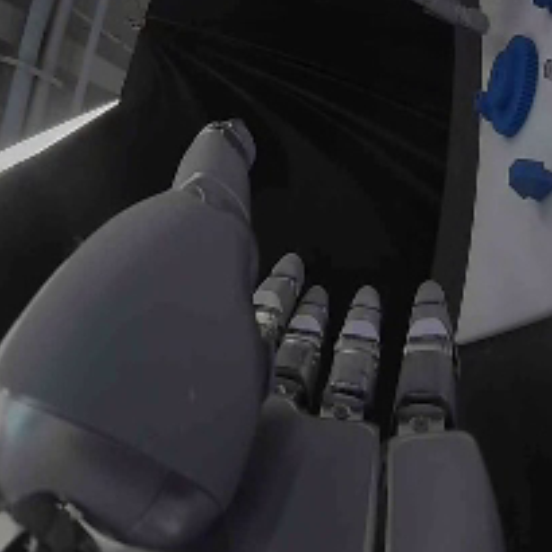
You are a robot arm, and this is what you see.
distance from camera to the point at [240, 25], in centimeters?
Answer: 120.5 cm
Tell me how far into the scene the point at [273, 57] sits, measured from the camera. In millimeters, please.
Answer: 1167 mm
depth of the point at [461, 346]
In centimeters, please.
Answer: 23.1 cm
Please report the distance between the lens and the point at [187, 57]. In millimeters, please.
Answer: 1232 mm
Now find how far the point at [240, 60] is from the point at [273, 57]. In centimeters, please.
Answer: 11.9 cm
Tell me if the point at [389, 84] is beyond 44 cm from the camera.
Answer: yes
